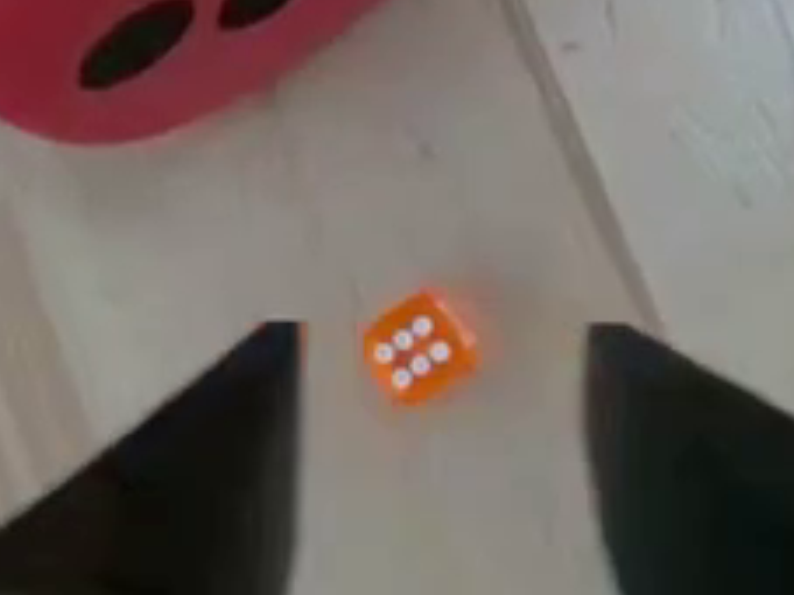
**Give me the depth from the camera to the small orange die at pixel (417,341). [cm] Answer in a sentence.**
Measured from the camera, the small orange die at pixel (417,341) is 17.7 centimetres away.

